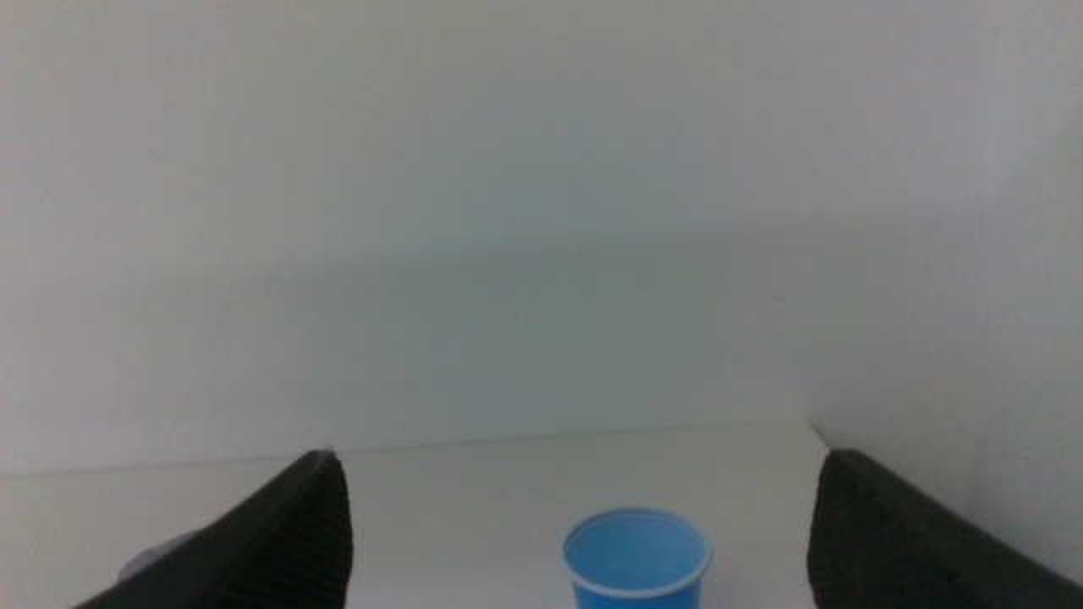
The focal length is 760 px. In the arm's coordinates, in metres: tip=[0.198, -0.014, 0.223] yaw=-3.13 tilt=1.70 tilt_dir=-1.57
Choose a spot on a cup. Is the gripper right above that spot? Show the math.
Cup: at (638, 559)
Going straight down, the gripper lands: below the image
Error right in the image: about 0.028 m
Error up in the image: about 0.244 m
Image right, in the arm's axes = (cos(yaw), sin(yaw)) = (cos(-3.13), sin(-3.13)) = (-1.000, -0.012)
Image up, in the arm's axes = (-sin(yaw), cos(yaw)) = (0.012, -1.000)
Move = error right * image right + error up * image up = 0.028 * (-1.000, -0.012) + 0.244 * (0.012, -1.000) = (-0.025, -0.244) m
New position = tip + move = (0.198, -0.014) + (-0.025, -0.244) = (0.173, -0.258) m
Distance to move = sqrt((-0.025)^2 + (-0.244)^2) = 0.245 m
Lined up (within 0.02 m)? 0.245 >= 0.02, so no
